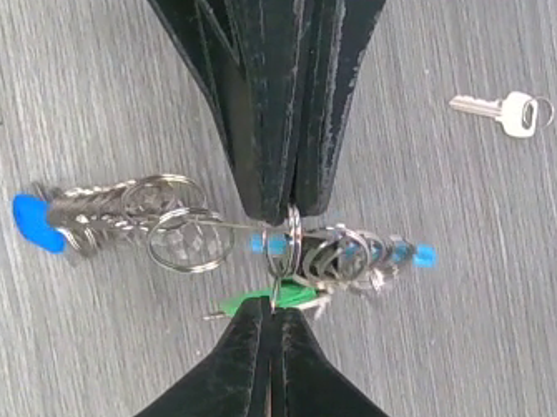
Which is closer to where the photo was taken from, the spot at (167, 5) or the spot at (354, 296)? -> the spot at (167, 5)
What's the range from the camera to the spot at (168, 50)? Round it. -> 32 cm
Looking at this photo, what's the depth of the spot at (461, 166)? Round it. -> 35 cm
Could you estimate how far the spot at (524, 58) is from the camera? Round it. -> 36 cm
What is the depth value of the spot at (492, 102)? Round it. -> 36 cm
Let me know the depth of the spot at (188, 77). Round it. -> 32 cm
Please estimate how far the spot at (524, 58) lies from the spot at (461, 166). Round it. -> 7 cm
